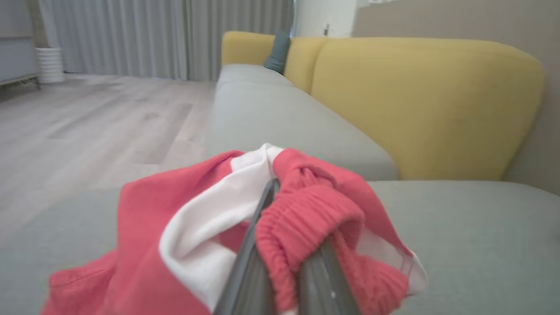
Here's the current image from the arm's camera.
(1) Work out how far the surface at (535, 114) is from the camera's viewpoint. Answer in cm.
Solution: 61.5 centimeters.
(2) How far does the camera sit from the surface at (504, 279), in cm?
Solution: 26.2 centimeters.
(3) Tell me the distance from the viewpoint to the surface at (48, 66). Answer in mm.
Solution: 2391 millimeters.
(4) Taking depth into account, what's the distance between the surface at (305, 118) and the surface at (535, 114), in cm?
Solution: 66.7 centimeters.
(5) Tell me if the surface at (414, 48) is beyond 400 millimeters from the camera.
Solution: Yes.
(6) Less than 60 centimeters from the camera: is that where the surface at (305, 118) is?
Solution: No.
